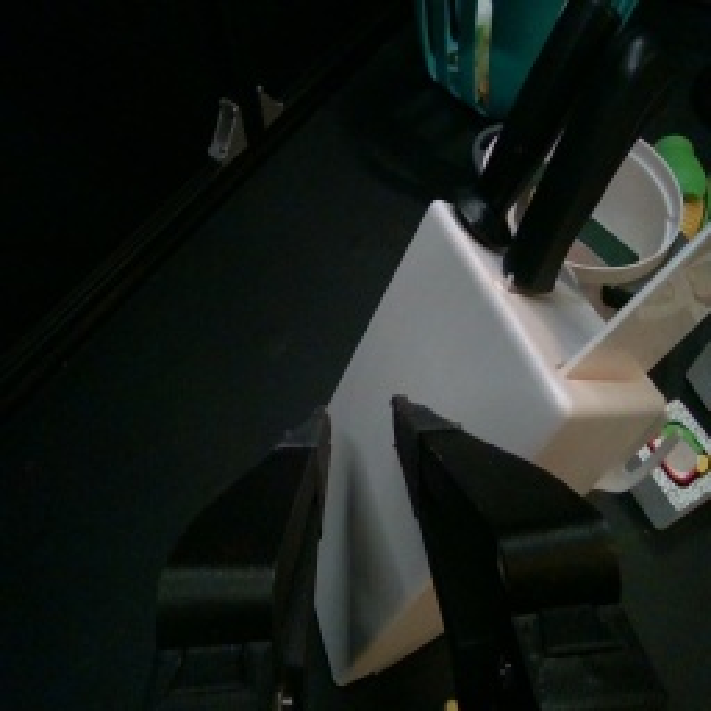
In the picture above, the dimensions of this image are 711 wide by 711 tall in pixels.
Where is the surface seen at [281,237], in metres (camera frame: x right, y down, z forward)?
(-0.056, -0.068, 0.327)

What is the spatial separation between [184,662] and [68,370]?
275mm

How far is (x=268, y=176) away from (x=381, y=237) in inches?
4.26

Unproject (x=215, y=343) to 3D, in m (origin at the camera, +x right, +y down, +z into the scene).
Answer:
(-0.094, -0.008, 0.290)

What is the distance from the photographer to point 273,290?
12.05 inches

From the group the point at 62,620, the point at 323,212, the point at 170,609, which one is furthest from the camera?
the point at 323,212

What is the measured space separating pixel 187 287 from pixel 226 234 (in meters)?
0.04

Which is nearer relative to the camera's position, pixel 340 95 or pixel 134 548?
pixel 134 548

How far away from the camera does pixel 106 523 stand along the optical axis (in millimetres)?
241

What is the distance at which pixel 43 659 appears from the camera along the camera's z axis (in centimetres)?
21.4

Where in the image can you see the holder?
(470, 337)

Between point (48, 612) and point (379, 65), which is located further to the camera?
point (379, 65)

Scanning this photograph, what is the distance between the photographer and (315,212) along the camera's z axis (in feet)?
1.10

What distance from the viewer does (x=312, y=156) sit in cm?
36.5

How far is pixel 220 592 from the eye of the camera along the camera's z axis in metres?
0.07

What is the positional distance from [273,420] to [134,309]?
0.13 m

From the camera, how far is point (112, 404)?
0.27 meters

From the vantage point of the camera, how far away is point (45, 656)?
214 mm
